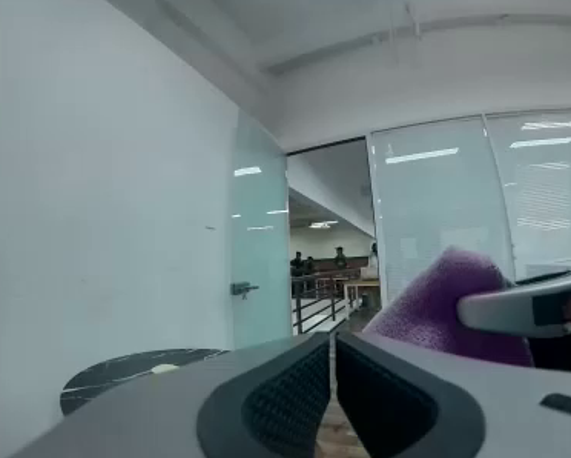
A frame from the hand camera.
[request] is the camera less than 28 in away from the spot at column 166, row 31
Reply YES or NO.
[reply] NO
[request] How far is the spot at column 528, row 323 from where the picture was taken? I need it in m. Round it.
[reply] 0.08 m
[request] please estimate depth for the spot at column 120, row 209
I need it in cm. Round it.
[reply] 106 cm
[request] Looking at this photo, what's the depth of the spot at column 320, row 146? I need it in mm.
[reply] 2295 mm
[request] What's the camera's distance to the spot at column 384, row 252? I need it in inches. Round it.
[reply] 72 in
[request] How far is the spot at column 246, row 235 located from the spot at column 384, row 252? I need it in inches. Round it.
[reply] 46 in
